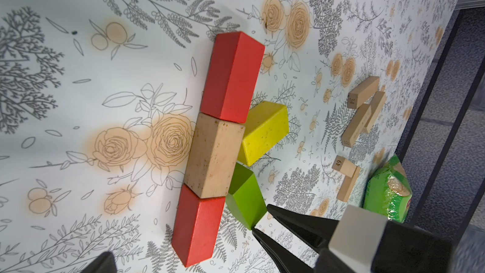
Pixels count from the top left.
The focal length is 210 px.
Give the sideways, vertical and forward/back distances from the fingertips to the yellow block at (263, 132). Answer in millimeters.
46 to the right, 13 up, 106 forward

